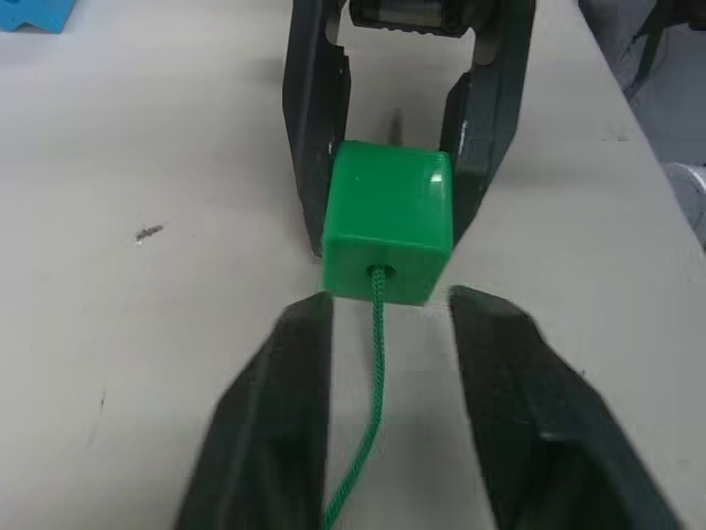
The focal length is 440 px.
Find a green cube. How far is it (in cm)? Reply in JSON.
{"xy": [388, 223], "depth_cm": 9.3}
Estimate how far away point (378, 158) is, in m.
0.101
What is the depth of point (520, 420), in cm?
6.1
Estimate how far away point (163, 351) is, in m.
0.106
